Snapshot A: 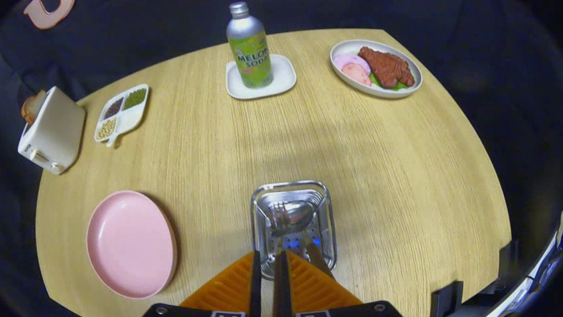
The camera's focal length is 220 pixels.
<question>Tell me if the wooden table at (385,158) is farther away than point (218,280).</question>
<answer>yes</answer>
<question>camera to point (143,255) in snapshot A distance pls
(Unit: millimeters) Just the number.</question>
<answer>265</answer>
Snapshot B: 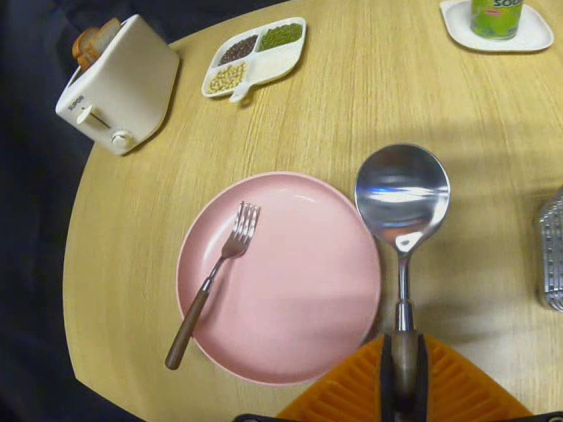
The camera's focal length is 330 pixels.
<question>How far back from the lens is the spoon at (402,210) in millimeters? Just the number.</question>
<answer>150</answer>
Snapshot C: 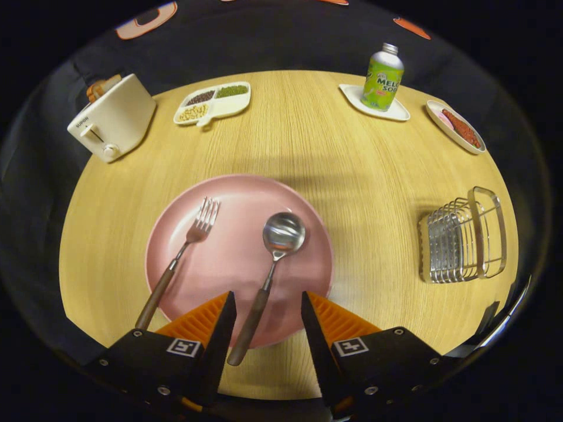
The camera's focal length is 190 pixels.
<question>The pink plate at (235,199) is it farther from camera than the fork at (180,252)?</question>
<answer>yes</answer>
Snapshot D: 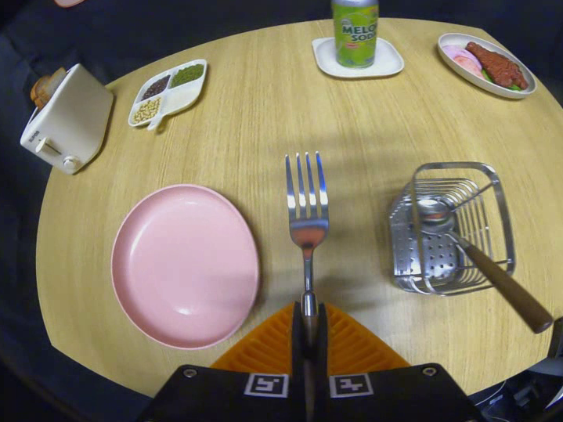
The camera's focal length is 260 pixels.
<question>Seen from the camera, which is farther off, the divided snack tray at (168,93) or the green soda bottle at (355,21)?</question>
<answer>divided snack tray</answer>
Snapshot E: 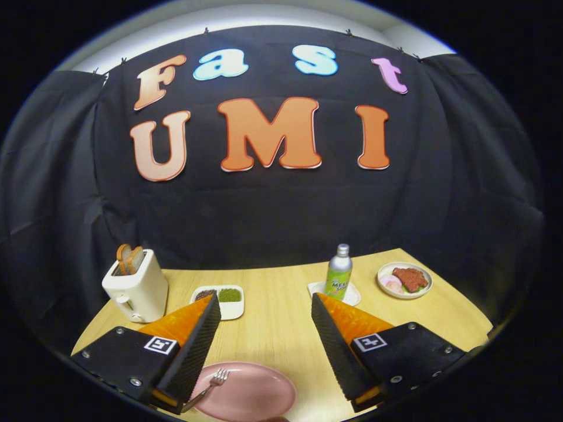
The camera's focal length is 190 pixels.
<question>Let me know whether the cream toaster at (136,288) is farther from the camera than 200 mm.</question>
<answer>yes</answer>
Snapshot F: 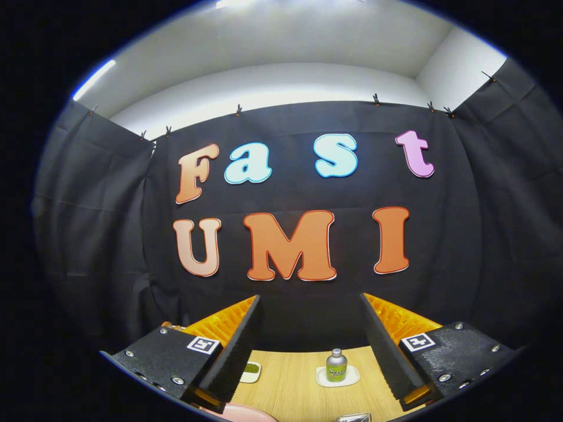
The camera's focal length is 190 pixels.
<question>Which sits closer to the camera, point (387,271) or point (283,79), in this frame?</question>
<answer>point (387,271)</answer>
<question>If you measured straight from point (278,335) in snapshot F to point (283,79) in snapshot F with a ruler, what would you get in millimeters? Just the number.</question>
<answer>1694</answer>
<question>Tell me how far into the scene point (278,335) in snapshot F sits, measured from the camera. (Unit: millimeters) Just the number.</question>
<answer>686</answer>
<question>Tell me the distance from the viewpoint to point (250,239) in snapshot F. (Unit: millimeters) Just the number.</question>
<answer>770</answer>
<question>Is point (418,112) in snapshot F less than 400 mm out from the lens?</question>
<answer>no</answer>
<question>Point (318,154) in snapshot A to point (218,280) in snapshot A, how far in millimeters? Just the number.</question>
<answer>261</answer>
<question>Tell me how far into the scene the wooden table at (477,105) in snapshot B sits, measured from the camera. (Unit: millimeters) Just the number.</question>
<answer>270</answer>
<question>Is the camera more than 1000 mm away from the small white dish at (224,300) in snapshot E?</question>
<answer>no</answer>
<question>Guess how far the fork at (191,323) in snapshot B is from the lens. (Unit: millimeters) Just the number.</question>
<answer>288</answer>
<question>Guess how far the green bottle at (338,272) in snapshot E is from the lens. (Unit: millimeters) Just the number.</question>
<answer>427</answer>
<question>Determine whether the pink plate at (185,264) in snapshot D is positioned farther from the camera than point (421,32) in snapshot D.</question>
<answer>no</answer>
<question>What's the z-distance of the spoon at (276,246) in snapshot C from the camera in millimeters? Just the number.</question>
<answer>188</answer>
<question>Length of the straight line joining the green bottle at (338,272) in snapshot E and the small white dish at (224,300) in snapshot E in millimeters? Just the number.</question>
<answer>326</answer>
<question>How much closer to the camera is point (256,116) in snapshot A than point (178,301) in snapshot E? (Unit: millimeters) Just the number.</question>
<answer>80</answer>
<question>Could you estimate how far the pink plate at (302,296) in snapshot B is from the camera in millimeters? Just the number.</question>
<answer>282</answer>
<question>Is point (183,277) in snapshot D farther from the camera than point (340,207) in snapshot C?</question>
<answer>yes</answer>
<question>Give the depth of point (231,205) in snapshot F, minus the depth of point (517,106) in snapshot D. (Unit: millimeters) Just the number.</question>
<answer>575</answer>
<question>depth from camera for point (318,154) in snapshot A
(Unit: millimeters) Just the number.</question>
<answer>328</answer>
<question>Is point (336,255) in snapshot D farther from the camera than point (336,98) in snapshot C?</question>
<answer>no</answer>
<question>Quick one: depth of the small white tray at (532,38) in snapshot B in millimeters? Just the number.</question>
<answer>261</answer>
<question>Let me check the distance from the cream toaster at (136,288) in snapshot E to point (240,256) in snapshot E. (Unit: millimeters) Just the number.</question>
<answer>506</answer>
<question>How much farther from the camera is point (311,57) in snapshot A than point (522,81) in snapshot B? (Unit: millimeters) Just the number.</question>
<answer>193</answer>
